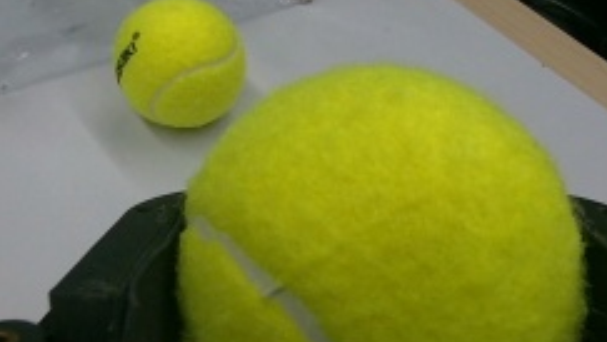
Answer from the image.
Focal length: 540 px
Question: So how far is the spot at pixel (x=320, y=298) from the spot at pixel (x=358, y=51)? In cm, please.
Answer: 32 centimeters

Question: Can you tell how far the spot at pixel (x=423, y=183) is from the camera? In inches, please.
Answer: 3 inches

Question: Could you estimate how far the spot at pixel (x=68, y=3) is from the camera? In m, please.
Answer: 0.36 meters

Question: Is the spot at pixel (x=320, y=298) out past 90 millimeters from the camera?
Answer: No

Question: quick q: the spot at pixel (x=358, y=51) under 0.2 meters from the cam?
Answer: No

